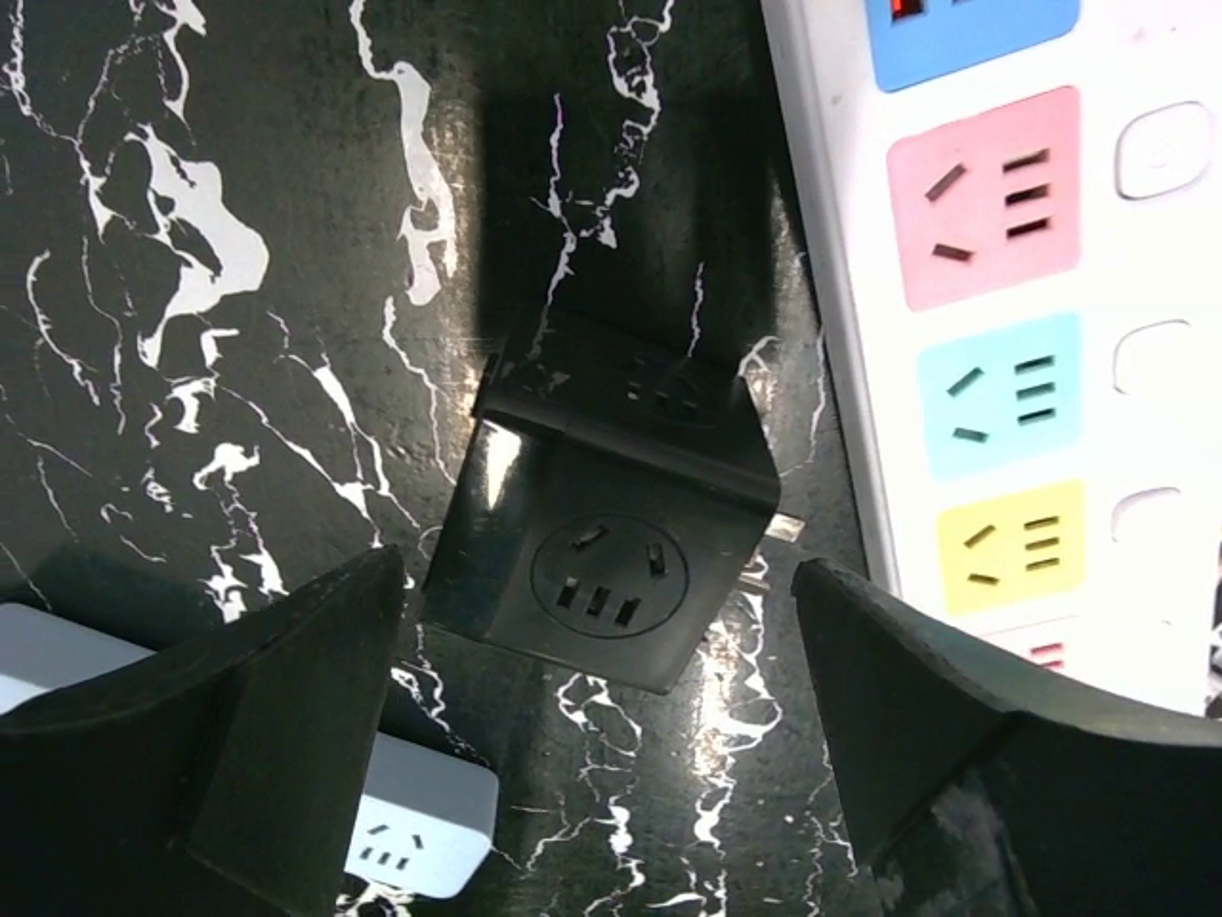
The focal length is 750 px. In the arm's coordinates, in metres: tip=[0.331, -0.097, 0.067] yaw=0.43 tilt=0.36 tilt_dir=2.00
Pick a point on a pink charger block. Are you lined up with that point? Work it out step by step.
Pink charger block: pixel (986, 209)
Where the gripper would land: (604, 562)
Gap right in the picture ≈ 0.072 m
Gap up in the picture ≈ 0.065 m
Picture right, in the arm's axes = (cos(yaw), sin(yaw)) = (cos(0.43), sin(0.43)) = (0.909, 0.417)
Picture up, in the arm's axes = (-sin(yaw), cos(yaw)) = (-0.417, 0.909)
Move = gap right · picture right + gap up · picture up = 0.072 · (0.909, 0.417) + 0.065 · (-0.417, 0.909) = (0.038, 0.089) m
Goal = tip + move = (0.331, -0.097) + (0.038, 0.089) = (0.369, -0.008) m
Distance to move = √(0.038² + 0.089²) = 0.097 m
Lined up (within 0.02 m)? 0.097 ≥ 0.02, so no
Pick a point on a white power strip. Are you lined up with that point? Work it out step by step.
White power strip: pixel (1012, 182)
Where the gripper would land: (604, 562)
Gap right in the picture ≈ 0.075 m
Gap up in the picture ≈ 0.070 m
Picture right, in the arm's axes = (cos(yaw), sin(yaw)) = (cos(0.43), sin(0.43)) = (0.909, 0.417)
Picture up, in the arm's axes = (-sin(yaw), cos(yaw)) = (-0.417, 0.909)
Move = gap right · picture right + gap up · picture up = 0.075 · (0.909, 0.417) + 0.070 · (-0.417, 0.909) = (0.039, 0.095) m
Goal = tip + move = (0.331, -0.097) + (0.039, 0.095) = (0.370, -0.002) m
Distance to move = √(0.039² + 0.095²) = 0.103 m
Lined up (within 0.02 m)? 0.103 ≥ 0.02, so no
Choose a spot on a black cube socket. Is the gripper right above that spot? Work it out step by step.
Black cube socket: pixel (617, 497)
Where the gripper would land: (604, 562)
Gap right in the picture ≈ 0.003 m
Gap up in the picture ≈ 0.018 m
Picture right, in the arm's axes = (cos(yaw), sin(yaw)) = (cos(0.43), sin(0.43)) = (0.909, 0.417)
Picture up, in the arm's axes = (-sin(yaw), cos(yaw)) = (-0.417, 0.909)
Move = gap right · picture right + gap up · picture up = 0.003 · (0.909, 0.417) + 0.018 · (-0.417, 0.909) = (-0.005, 0.018) m
Goal = tip + move = (0.331, -0.097) + (-0.005, 0.018) = (0.326, -0.079) m
Distance to move = √((-0.005)² + 0.018²) = 0.019 m
Lined up (within 0.02 m)? 0.019 < 0.02, so yes
